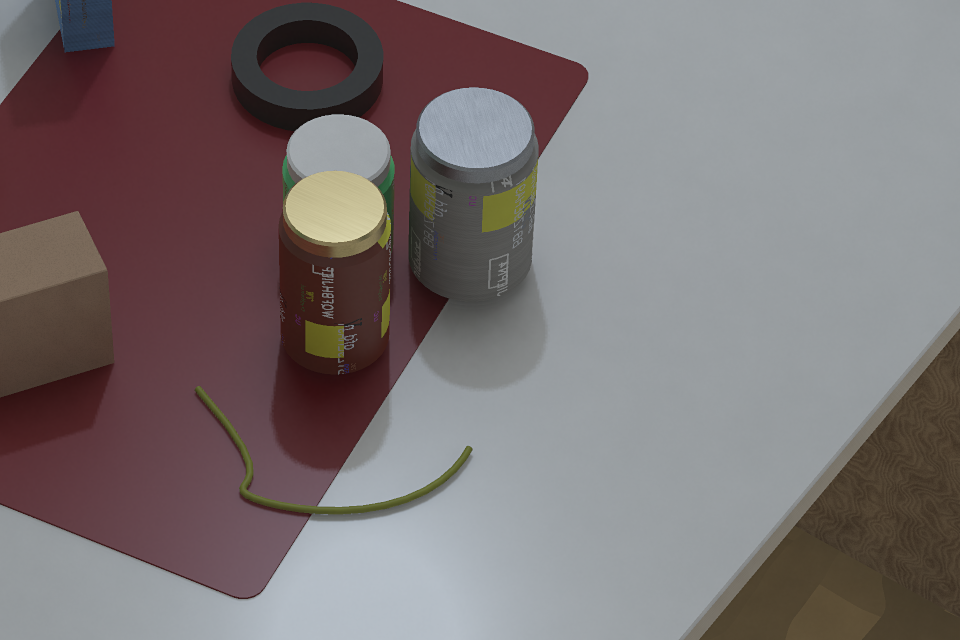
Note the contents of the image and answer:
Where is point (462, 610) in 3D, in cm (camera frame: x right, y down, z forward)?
(-1.2, 19.3, 233.8)

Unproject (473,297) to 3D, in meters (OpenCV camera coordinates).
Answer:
(-0.005, -0.016, 2.505)

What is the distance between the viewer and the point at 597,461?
242.5 centimetres

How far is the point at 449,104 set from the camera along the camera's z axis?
2454 mm

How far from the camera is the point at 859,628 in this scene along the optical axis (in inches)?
137.75

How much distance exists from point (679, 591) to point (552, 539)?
0.094m

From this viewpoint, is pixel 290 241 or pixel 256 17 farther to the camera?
pixel 256 17

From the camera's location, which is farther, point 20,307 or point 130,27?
point 130,27

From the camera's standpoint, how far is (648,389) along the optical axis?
2470 millimetres

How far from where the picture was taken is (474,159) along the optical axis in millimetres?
2419

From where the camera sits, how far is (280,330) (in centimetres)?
248.2

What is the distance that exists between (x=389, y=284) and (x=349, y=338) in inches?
1.83

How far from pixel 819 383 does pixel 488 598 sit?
11.93 inches

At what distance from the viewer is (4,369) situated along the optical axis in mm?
2425

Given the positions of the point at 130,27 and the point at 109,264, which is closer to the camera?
the point at 109,264

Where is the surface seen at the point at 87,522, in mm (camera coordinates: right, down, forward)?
(-265, 137, 2375)

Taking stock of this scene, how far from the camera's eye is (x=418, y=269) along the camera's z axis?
2.513 m

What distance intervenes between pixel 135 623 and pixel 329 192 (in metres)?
0.321

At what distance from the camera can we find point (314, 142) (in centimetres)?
247.6

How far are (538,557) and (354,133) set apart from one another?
338 millimetres

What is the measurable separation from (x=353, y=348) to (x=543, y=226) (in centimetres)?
20.4
